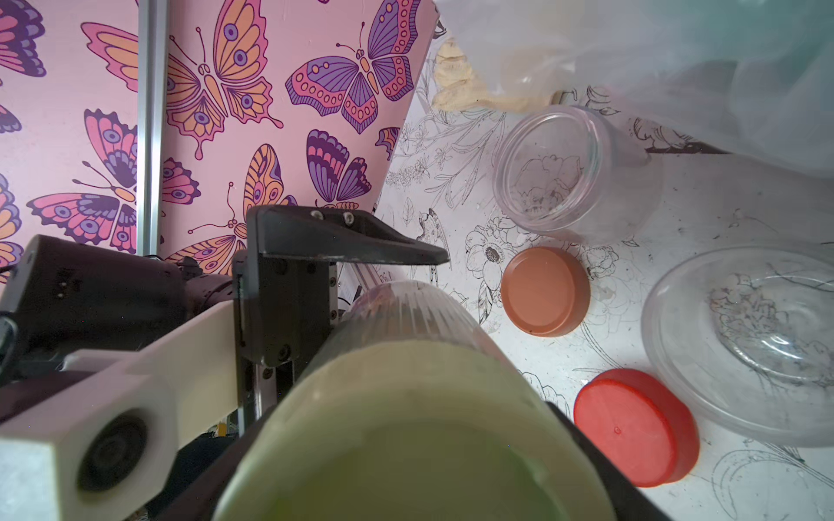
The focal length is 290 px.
Ignoring sideways offset, the emptied jar is ahead of the fingertips along the approach axis by 12.1 cm.
Ignoring sideways offset, the red lid located at <638, 424> is ahead of the fingertips along the approach axis by 7.1 cm.
Ignoring sideways offset, the brown lid located at <545, 286> is ahead of the fingertips along the approach axis by 17.5 cm.
Aligning the fingers with the red lid located at <638, 424>, as seen in the wrist camera, takes a vertical move of 9.9 cm down.
The up/down offset of the emptied jar from the tool axis, in the end effector's frame, is 4.4 cm up.
In the photo, the brown lid located at <545, 286> is found to the right of the gripper.
